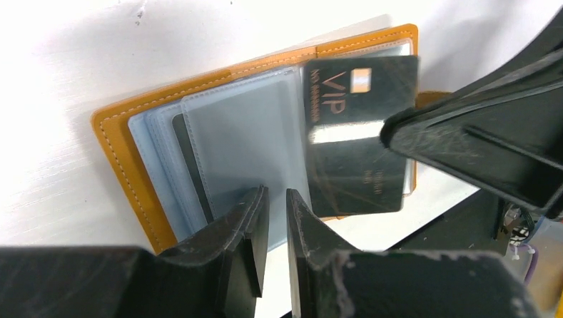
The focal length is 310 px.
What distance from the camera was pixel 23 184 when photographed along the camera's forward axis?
0.112 m

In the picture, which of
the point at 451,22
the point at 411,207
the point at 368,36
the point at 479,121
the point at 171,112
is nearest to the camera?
the point at 171,112

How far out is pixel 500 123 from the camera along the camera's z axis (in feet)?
0.472

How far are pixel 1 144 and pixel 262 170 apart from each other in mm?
98

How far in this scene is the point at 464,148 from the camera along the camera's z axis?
14.9cm

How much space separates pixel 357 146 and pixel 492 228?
0.294 m

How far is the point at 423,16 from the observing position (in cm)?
18.4

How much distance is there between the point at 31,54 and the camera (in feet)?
0.332

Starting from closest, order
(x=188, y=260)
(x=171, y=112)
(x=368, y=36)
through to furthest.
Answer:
(x=188, y=260) < (x=171, y=112) < (x=368, y=36)

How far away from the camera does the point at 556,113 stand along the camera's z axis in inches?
5.52

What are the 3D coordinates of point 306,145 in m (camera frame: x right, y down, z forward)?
(0.013, -0.007, 0.157)

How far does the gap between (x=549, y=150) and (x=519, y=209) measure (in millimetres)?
261

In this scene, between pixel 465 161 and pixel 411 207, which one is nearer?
pixel 465 161

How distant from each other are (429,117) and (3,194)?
0.176 metres

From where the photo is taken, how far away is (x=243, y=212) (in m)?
0.107

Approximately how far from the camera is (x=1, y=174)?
0.353ft

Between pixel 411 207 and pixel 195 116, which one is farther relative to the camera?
pixel 411 207

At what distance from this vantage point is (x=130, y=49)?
0.115 metres

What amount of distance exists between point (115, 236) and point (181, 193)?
1.36 inches

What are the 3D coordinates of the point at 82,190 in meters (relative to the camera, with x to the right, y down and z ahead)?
(-0.079, 0.012, 0.122)

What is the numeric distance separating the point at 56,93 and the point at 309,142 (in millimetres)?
106

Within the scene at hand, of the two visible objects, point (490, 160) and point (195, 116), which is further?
point (490, 160)

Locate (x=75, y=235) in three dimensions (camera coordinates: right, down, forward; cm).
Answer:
(-8.4, 3.2, 12.7)
